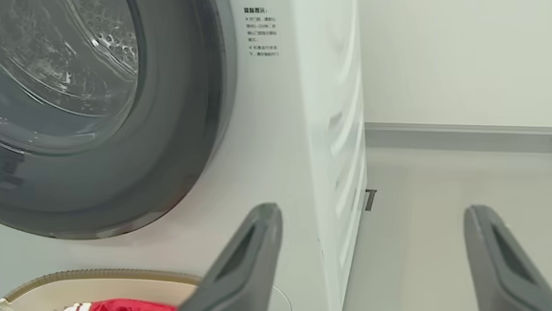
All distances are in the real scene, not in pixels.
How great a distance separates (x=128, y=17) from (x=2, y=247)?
0.408 metres

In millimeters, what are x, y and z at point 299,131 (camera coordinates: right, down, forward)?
(25, -25, 506)

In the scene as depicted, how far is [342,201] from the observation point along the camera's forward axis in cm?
69.2

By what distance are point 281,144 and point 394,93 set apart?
68.0 cm

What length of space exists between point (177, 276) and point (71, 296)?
0.503 feet

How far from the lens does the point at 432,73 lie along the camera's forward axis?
1.073 m

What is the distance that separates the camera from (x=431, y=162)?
1.139 metres

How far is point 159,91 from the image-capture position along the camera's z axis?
0.495 metres

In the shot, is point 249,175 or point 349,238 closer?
point 249,175

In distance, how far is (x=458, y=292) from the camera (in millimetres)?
716

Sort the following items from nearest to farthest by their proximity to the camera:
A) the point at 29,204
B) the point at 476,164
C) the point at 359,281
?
the point at 29,204, the point at 359,281, the point at 476,164

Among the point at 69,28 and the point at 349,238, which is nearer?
the point at 69,28

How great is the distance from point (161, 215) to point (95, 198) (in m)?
0.079

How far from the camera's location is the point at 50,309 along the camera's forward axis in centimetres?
66.4

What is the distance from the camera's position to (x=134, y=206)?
0.545m

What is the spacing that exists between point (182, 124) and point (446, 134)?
0.968 m

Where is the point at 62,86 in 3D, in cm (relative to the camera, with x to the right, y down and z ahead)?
(-24.7, -7.8, 60.3)

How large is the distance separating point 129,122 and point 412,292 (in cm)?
50.1

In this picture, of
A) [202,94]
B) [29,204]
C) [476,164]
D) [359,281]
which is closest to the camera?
[202,94]

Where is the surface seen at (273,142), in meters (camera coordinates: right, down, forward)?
(-0.003, -0.013, 0.521)

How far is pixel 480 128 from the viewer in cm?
109.7

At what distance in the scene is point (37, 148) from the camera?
2.016 feet

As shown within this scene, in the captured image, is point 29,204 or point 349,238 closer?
point 29,204
